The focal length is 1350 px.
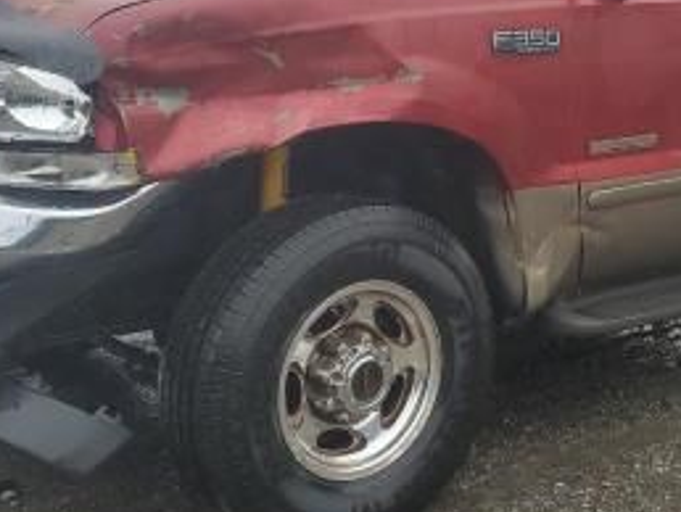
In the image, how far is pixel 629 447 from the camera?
382 centimetres

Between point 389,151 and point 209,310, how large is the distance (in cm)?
68

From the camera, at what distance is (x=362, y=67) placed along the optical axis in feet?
10.0

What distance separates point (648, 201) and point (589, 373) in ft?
3.33

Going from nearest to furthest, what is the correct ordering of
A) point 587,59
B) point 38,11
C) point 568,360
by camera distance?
point 38,11 → point 587,59 → point 568,360

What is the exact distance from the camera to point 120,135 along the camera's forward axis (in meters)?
2.82

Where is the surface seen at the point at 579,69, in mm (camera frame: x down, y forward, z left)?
(-481, 3439, -617)

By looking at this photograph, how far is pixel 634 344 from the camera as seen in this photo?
4.86 meters

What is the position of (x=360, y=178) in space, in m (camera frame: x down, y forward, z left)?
(-0.20, 3.44, -0.05)

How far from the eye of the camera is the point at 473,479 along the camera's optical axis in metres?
3.65

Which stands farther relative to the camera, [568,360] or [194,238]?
[568,360]

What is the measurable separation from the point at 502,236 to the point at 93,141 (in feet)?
3.72

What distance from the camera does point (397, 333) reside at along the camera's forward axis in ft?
10.8

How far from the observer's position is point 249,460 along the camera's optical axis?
3020 millimetres

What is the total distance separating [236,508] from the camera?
121 inches

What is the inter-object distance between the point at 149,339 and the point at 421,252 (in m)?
1.66

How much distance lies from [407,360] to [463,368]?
14 centimetres

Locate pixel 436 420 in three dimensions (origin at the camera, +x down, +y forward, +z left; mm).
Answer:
(399, 3328, -237)

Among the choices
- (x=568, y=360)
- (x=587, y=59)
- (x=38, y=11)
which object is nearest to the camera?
(x=38, y=11)

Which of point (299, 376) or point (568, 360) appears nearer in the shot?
point (299, 376)

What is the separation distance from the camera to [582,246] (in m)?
3.59

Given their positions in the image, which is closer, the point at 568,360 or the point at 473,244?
the point at 473,244

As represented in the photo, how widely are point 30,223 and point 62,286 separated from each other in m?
0.15
